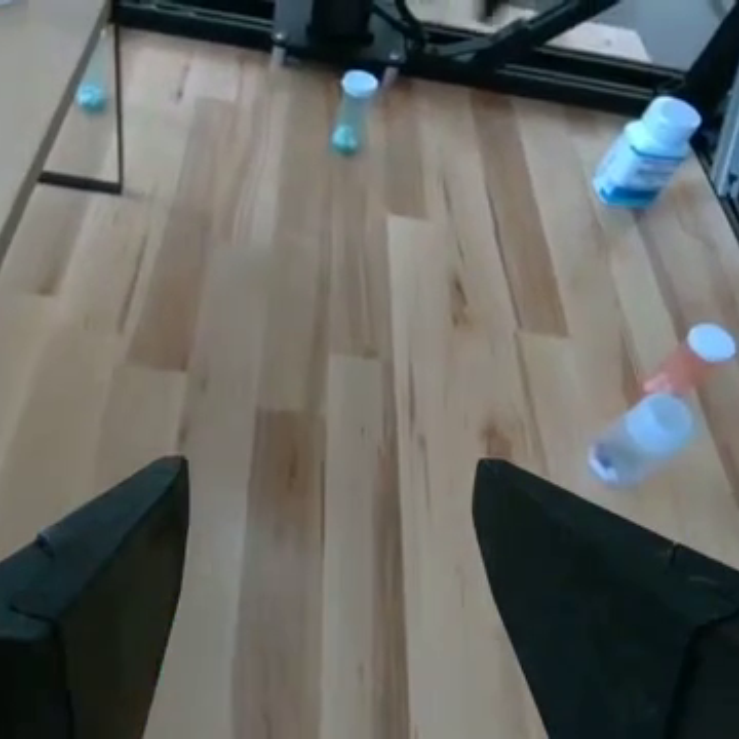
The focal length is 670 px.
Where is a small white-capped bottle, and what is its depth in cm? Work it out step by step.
Pixel: (645, 154)
Edges: (622, 135), (673, 173)
Apparent span = √((673 − 622)² + (173 − 135)²) = 64 px
Physical span ≈ 5.2 cm
Distance from the camera = focal length × physical span / apparent span = 670 × 5.2 / 64 = 54.4 cm
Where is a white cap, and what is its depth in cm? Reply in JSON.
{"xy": [711, 339], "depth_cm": 41.2}
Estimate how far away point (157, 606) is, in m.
0.086
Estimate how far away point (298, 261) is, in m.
0.480
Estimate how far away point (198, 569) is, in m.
0.345
